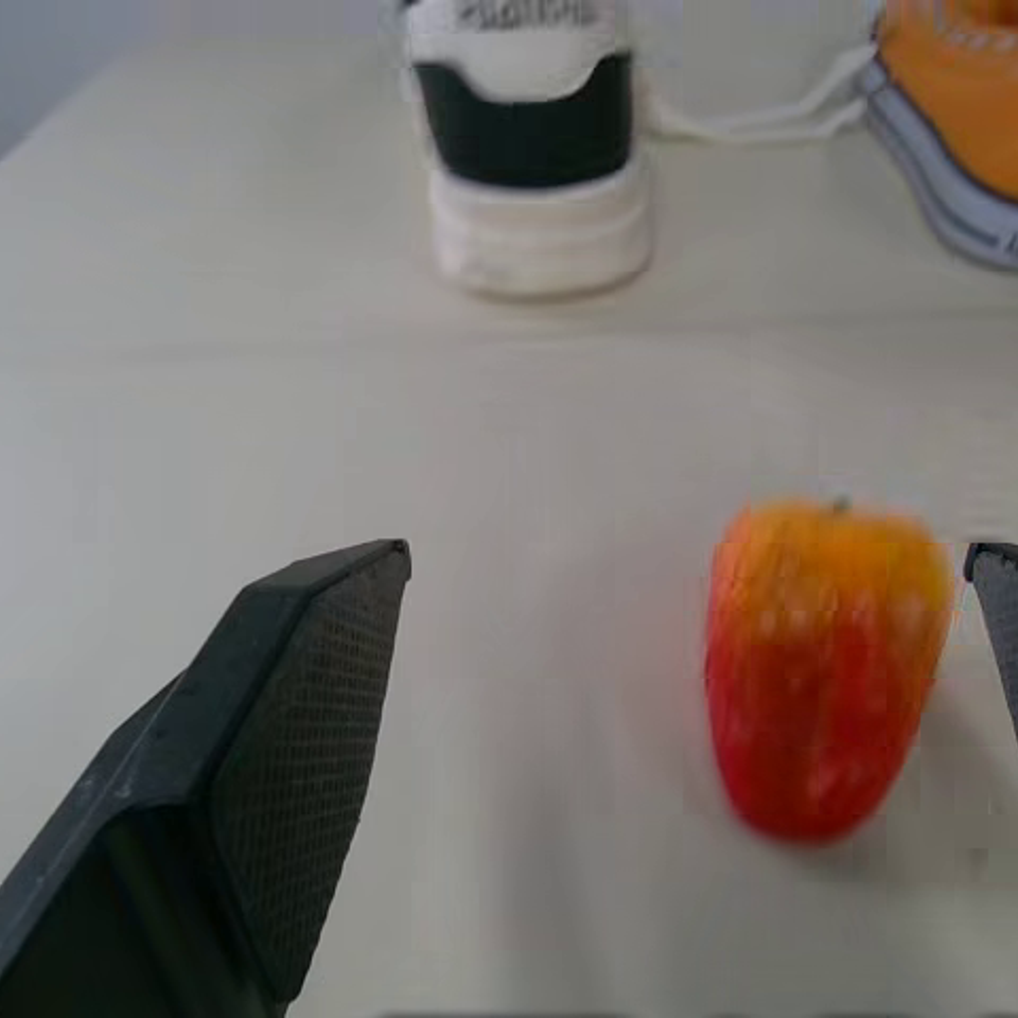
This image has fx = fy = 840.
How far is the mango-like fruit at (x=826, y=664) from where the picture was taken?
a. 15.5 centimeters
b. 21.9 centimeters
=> a.
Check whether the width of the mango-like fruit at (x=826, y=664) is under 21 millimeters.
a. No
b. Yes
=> a.
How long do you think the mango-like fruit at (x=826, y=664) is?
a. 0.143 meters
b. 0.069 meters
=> b.
